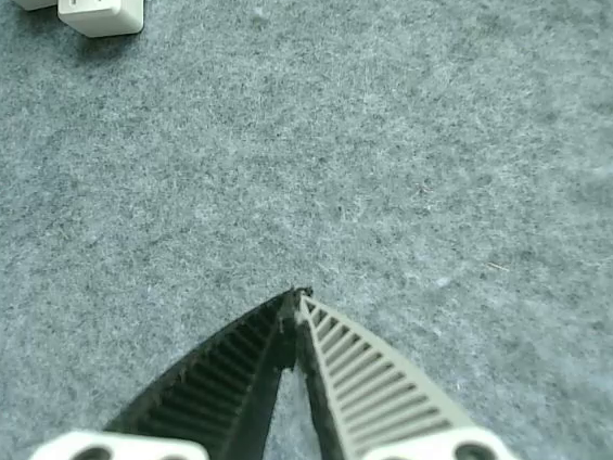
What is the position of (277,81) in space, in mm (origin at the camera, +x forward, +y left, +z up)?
(192, 11, 58)

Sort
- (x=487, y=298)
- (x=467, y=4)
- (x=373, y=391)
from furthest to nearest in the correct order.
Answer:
(x=467, y=4), (x=487, y=298), (x=373, y=391)

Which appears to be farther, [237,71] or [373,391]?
[237,71]

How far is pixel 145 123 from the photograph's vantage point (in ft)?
0.662

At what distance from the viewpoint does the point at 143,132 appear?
0.201 m

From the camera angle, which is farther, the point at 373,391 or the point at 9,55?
the point at 9,55

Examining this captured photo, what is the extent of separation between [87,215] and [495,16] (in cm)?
17.4

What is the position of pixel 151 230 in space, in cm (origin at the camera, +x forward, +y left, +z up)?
(19.1, 6.0, 0.0)

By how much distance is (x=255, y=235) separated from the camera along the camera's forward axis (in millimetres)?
180

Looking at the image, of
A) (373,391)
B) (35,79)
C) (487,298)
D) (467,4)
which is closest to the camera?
(373,391)

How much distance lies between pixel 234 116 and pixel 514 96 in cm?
10.3

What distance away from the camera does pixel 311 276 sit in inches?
6.80

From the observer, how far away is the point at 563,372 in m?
0.149

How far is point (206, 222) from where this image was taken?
0.611 ft

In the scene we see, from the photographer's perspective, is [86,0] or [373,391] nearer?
[373,391]

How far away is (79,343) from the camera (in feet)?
0.619

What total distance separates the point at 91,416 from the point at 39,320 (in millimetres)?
44

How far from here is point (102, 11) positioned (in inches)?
7.71

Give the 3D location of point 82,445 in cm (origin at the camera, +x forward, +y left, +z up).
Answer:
(7.4, 3.3, -3.2)

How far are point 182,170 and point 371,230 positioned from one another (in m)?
0.079

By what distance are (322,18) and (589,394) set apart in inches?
6.31

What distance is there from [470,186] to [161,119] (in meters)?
0.124

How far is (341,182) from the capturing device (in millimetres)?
177
